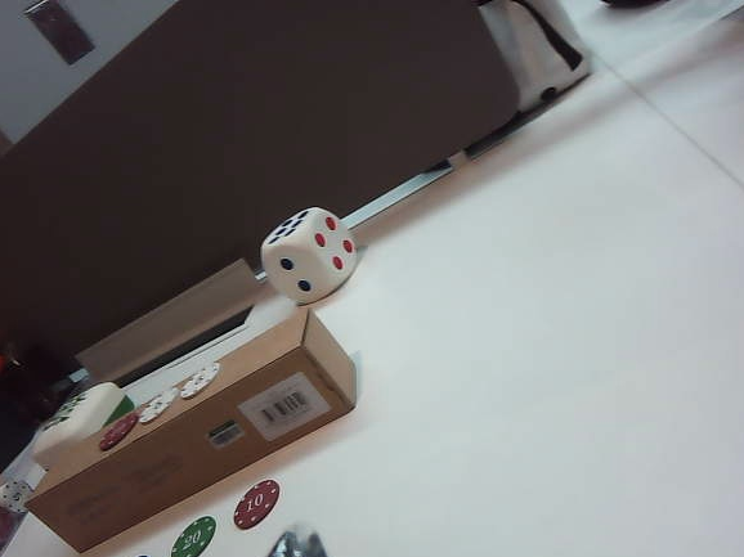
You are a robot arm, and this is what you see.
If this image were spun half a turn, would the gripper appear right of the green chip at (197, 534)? no
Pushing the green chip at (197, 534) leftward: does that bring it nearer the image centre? no
